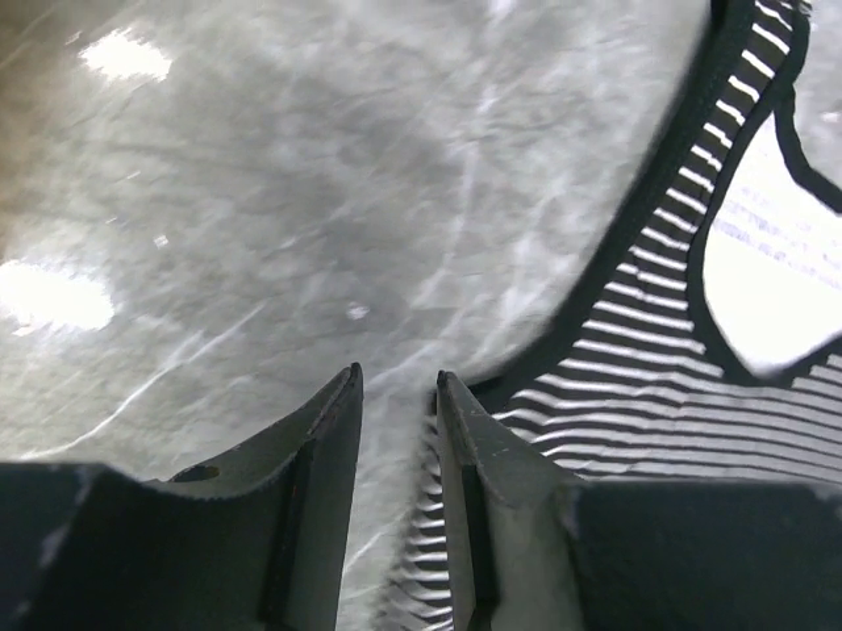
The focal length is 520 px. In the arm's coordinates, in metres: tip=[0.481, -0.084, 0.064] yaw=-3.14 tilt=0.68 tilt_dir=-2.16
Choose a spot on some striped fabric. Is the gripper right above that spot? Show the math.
Striped fabric: at (636, 404)
Going straight down, the gripper lands at: (349, 325)
Error right in the image ≈ 0.152 m
Error up in the image ≈ -0.064 m
Image right, in the arm's axes = (cos(yaw), sin(yaw)) = (cos(-3.14), sin(-3.14)) = (-1.000, -0.002)
Image up, in the arm's axes = (-sin(yaw), cos(yaw)) = (0.002, -1.000)
Move = error right × image right + error up × image up = 0.152 × (-1.000, -0.002) + (-0.064) × (0.002, -1.000) = (-0.152, 0.064) m
New position = tip + move = (0.481, -0.084) + (-0.152, 0.064) = (0.329, -0.020) m
Distance to move = √((-0.152)² + 0.064²) = 0.165 m
Lined up (within 0.02 m)? 0.165 ≥ 0.02, so no
